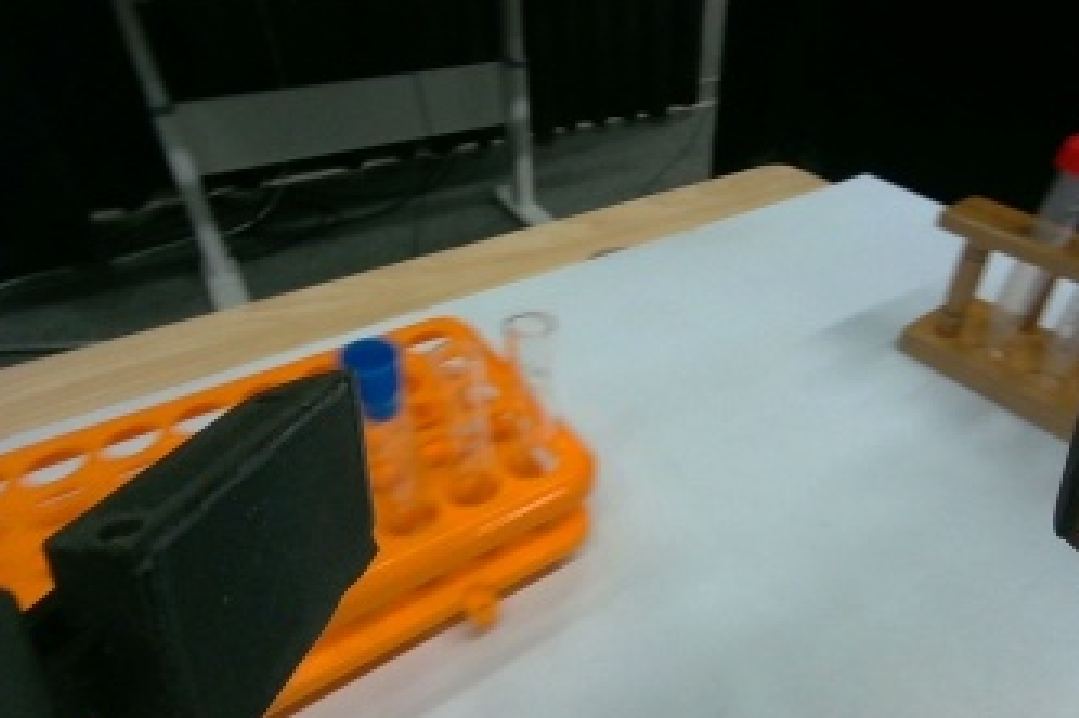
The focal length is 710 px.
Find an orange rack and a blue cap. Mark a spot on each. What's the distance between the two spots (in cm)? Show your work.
Orange rack: pixel (446, 566), depth: about 22.8 cm
Blue cap: pixel (365, 355), depth: about 18.7 cm
Gap in the image plane: about 6.8 cm
Depth gap = 22.8 - 18.7 = 4.1 cm
Total distance = sqrt(gap in the image plane^2 + depth gap^2) = sqrt(6.8^2 + 4.1^2) = 7.9 cm
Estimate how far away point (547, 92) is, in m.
2.251
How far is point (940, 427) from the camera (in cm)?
34.9
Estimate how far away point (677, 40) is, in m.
2.432
